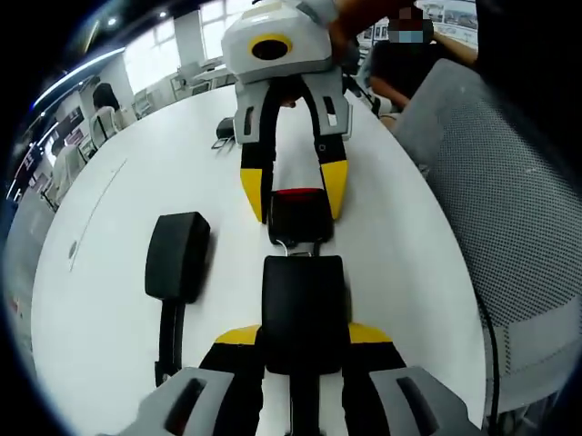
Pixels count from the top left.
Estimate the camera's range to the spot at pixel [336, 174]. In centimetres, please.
14 centimetres
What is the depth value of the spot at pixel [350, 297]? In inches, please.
5 inches
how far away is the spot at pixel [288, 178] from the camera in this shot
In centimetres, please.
20 centimetres
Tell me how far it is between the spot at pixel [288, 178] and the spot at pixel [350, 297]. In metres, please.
0.13 metres
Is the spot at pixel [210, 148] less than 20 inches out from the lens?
yes
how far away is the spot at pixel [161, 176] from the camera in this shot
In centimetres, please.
22 centimetres
